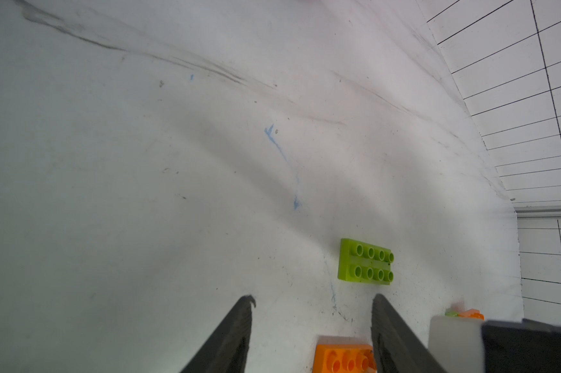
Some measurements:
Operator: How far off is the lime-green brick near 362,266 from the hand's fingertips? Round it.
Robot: That's about 11cm.
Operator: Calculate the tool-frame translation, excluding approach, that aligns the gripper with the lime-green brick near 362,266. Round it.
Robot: The gripper should go 5cm to the right and 6cm down.
